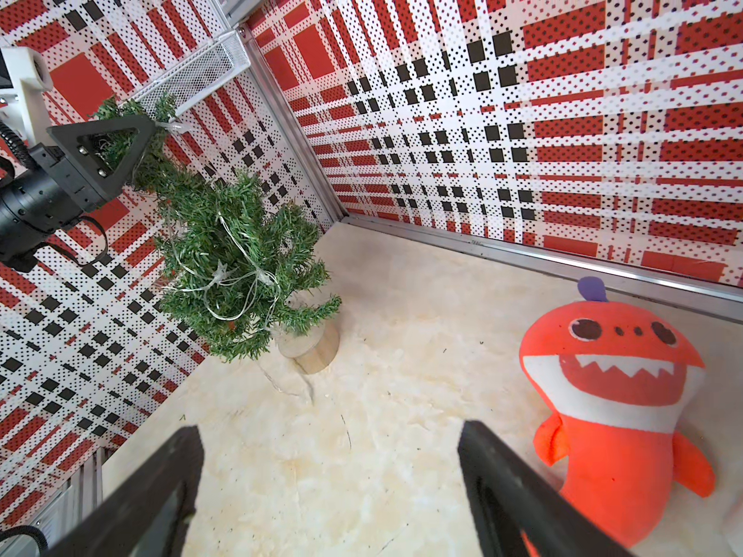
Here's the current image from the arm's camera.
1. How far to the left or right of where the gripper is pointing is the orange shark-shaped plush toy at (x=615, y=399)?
Right: 23.0 centimetres
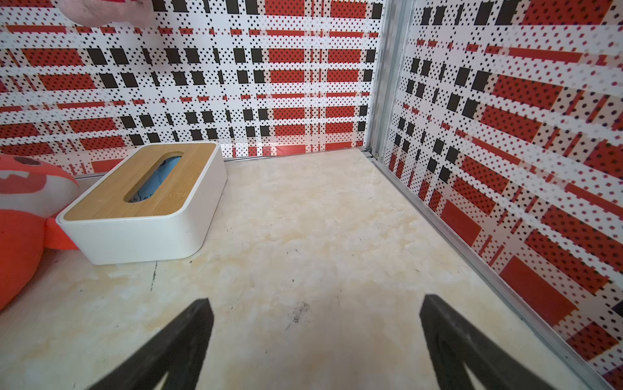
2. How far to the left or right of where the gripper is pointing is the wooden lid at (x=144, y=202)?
Left: 18.9 centimetres
